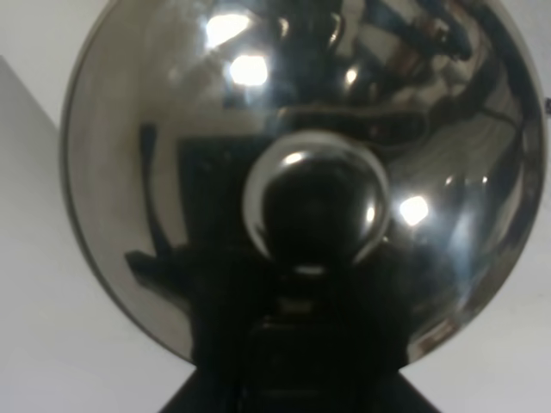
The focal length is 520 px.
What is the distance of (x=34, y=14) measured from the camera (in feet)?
0.864

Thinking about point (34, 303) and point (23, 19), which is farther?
point (34, 303)

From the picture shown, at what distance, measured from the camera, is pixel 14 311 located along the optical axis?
35.3 centimetres

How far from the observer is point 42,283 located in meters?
0.362

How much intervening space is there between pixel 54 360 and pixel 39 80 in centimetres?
18.9

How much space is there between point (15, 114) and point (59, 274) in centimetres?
11.1

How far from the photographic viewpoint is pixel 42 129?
1.190 feet

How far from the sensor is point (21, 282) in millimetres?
356

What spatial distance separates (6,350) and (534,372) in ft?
1.181

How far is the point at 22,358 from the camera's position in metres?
0.356

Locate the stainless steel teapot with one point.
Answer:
(172, 172)

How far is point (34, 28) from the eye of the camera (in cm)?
27.2

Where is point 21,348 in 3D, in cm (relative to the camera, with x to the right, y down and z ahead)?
(-17.4, 9.4, 35.5)

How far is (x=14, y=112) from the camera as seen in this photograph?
0.345 meters

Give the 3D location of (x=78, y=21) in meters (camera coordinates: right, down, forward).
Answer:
(-0.098, -0.092, 0.257)
